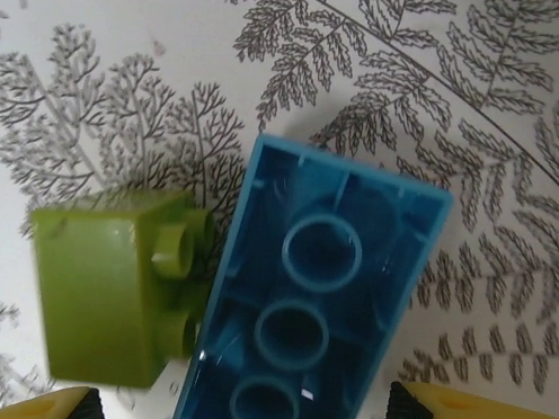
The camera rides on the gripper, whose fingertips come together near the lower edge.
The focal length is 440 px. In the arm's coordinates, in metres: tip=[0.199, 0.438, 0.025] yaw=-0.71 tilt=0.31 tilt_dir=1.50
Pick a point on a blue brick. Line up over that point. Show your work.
Blue brick: pixel (310, 328)
Going straight down, the gripper lands at: (245, 404)
Gap right in the picture ~ 0.014 m
Gap up in the picture ~ 0.021 m
Picture right, in the arm's axes = (cos(yaw), sin(yaw)) = (cos(-0.71), sin(-0.71)) = (0.758, -0.652)
Picture up, in the arm's axes = (-sin(yaw), cos(yaw)) = (0.652, 0.758)
Move = gap right * picture right + gap up * picture up = 0.014 * (0.758, -0.652) + 0.021 * (0.652, 0.758) = (0.024, 0.007) m
Goal = tip + move = (0.199, 0.438) + (0.024, 0.007) = (0.223, 0.445) m
Length of the move = sqrt(0.024**2 + 0.007**2) = 0.025 m
Lined up before the move (within 0.02 m)? 0.025 >= 0.02, so no
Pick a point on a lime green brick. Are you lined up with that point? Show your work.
Lime green brick: pixel (107, 288)
Going straight down, the gripper lands at: (245, 404)
Gap right in the picture ~ -0.019 m
Gap up in the picture ~ 0.031 m
Picture right, in the arm's axes = (cos(yaw), sin(yaw)) = (cos(-0.71), sin(-0.71)) = (0.758, -0.652)
Picture up, in the arm's axes = (-sin(yaw), cos(yaw)) = (0.652, 0.758)
Move = gap right * picture right + gap up * picture up = -0.019 * (0.758, -0.652) + 0.031 * (0.652, 0.758) = (0.006, 0.036) m
Goal = tip + move = (0.199, 0.438) + (0.006, 0.036) = (0.205, 0.474) m
Length of the move = sqrt(0.006**2 + 0.036**2) = 0.036 m
Lined up (within 0.02 m)? 0.036 >= 0.02, so no
